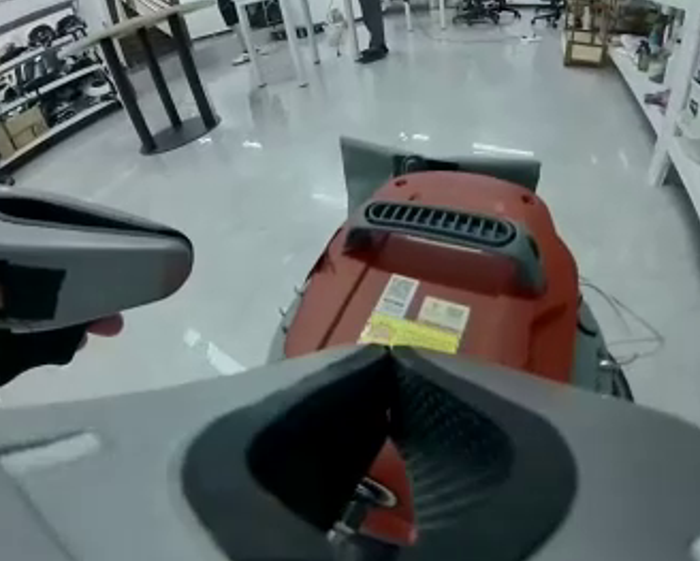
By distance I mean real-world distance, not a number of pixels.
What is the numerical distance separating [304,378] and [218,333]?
0.77 meters

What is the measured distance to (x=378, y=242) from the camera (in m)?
0.25

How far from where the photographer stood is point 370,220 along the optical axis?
221 mm

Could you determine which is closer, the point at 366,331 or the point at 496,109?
the point at 366,331

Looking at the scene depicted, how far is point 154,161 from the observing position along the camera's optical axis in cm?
165.0

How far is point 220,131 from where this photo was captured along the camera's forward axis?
5.723 ft

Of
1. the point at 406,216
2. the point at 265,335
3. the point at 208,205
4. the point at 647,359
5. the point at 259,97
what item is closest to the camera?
the point at 406,216

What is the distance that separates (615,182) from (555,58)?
1.76 m

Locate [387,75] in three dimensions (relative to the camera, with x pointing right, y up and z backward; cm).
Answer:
(24.3, 144.8, -196.7)

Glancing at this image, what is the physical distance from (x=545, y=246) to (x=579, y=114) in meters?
1.49

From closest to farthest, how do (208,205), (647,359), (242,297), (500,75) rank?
(647,359), (242,297), (208,205), (500,75)

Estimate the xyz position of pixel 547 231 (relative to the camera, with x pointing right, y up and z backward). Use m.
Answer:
(0.154, 0.032, -0.223)

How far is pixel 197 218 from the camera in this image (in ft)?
3.79

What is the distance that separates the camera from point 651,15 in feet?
3.64

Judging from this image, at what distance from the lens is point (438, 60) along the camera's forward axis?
81.80 inches

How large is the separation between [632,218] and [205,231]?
1.35m

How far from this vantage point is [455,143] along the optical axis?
1.15 meters

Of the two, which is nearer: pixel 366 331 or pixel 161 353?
pixel 366 331

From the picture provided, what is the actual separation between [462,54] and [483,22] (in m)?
2.14

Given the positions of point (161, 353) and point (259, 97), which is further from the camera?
point (259, 97)

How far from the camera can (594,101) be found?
3.913 feet

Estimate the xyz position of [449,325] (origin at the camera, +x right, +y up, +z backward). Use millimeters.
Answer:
(61, -30, -200)

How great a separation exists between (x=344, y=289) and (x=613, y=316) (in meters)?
0.65
